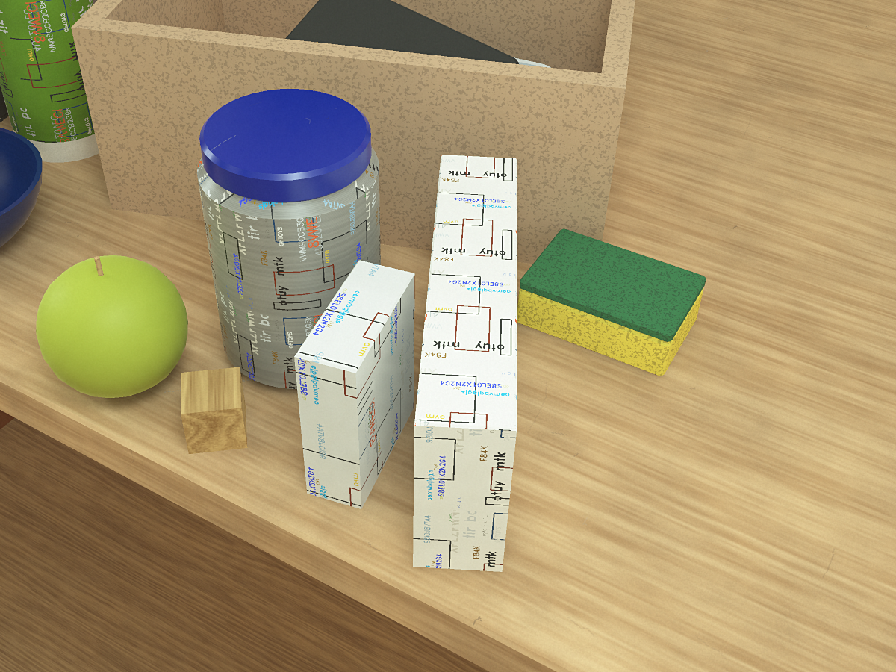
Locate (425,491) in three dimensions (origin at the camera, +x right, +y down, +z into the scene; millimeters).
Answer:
(-9, 63, 433)

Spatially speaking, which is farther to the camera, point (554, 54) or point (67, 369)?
point (554, 54)

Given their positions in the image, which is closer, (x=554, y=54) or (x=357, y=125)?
(x=357, y=125)

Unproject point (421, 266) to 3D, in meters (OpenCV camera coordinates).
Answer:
(-0.016, -0.041, 0.626)

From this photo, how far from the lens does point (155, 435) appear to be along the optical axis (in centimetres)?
52.2

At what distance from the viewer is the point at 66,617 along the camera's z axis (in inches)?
44.81

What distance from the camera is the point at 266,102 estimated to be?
504 mm

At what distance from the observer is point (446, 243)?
1.613 ft

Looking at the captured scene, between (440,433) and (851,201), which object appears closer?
(440,433)

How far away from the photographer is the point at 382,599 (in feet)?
1.557

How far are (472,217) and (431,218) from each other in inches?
4.63

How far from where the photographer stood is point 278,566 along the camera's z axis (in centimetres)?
119.5

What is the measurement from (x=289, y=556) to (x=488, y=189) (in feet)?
0.657

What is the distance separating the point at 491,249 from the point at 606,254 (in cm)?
12.0

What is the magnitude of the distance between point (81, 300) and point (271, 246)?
97mm

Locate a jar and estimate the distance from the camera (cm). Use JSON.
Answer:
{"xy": [284, 219], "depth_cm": 46.9}

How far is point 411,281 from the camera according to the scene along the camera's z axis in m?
0.479

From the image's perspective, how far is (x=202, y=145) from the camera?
1.564ft

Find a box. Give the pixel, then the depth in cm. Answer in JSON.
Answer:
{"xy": [357, 382], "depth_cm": 43.7}
